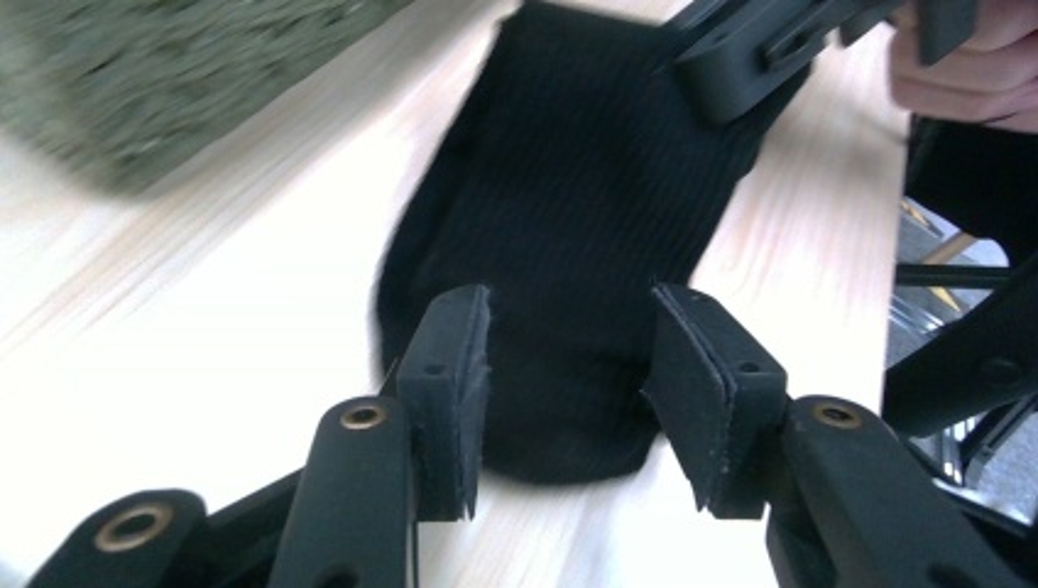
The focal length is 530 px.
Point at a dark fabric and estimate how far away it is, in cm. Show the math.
Location: (564, 211)
Edge pixels: (425, 178), (674, 281)
Size in pixels = √((674 − 425)² + (281 − 178)²) = 269 px
Actual size ≈ 7.7 cm
Depth = focal length × actual size ÷ size in pixels = 530 × 7.7 ÷ 269 = 15.2 cm
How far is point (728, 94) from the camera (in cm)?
13.6
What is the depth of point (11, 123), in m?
0.128
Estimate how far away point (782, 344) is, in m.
0.188
